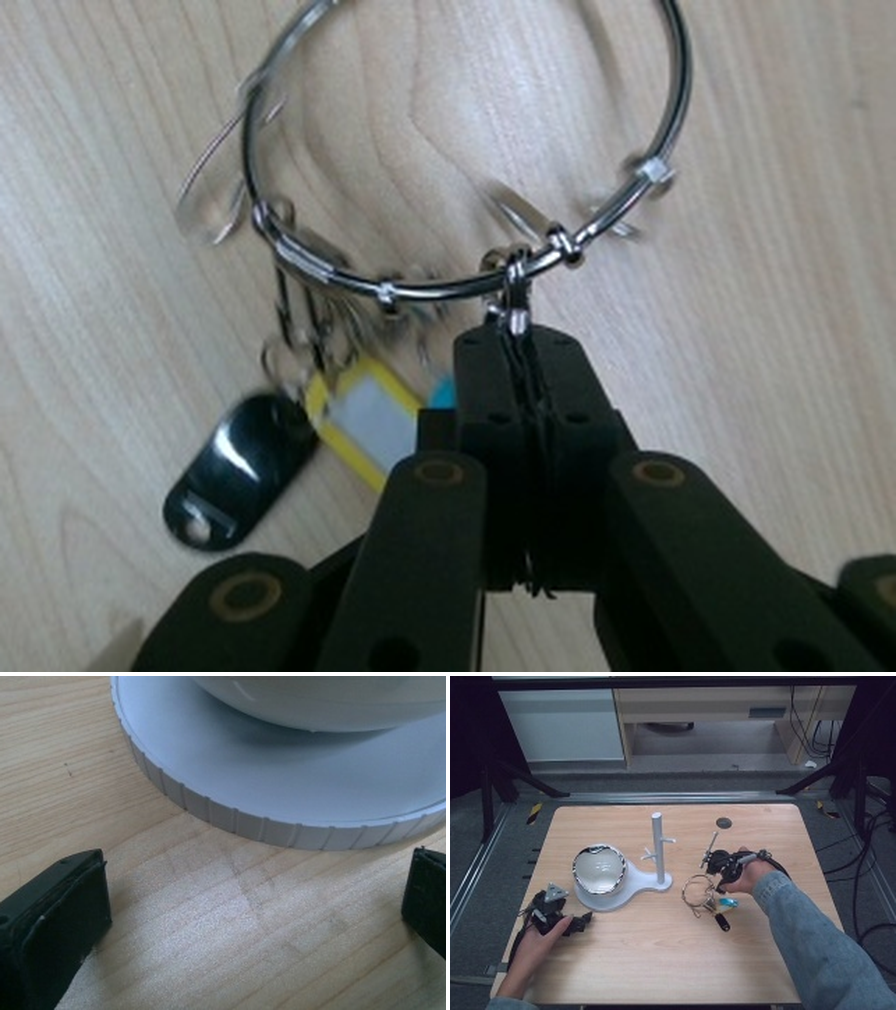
| sensor-to-spot at column 779, row 433 distance | 6 inches |
| the spot at column 779, row 433 to the spot at column 192, row 320 dist | 6 inches |
| range to the spot at column 252, row 550 | 6 inches |
| 3D distance between the spot at column 252, row 550 and the spot at column 410, row 121 | 4 inches |
| the spot at column 192, row 320 z distance from camera | 6 inches |
